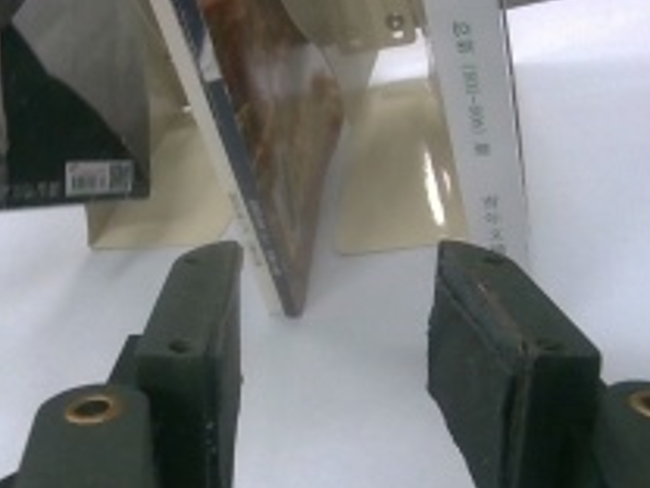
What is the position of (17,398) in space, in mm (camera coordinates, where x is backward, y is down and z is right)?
(-305, 72, -143)

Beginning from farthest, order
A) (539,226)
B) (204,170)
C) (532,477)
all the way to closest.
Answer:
1. (204,170)
2. (539,226)
3. (532,477)

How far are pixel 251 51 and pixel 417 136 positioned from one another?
0.448 feet

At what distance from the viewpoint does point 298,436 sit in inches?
9.68

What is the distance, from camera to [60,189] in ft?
1.09

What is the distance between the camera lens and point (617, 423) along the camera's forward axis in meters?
0.07

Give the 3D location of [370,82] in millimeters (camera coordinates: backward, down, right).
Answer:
(-389, -91, 25)

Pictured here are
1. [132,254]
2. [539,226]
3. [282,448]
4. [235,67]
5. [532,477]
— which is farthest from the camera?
[132,254]

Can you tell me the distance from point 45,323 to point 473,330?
302 mm

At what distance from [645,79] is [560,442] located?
0.991 feet

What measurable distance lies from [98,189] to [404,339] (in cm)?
18.1

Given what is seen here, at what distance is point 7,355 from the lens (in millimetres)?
331

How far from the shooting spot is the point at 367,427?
0.24m

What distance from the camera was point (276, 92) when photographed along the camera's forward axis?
0.27 m

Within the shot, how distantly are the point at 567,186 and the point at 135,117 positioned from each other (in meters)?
0.22

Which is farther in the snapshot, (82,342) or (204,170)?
(204,170)

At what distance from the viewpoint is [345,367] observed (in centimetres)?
26.3

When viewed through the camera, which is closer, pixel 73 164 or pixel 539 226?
pixel 539 226

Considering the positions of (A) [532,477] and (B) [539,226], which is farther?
(B) [539,226]

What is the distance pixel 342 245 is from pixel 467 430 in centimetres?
22.2

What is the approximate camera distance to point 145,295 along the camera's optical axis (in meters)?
0.33

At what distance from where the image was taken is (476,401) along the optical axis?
0.09 m

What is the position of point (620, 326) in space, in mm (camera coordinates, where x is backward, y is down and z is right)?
(-240, 29, 101)
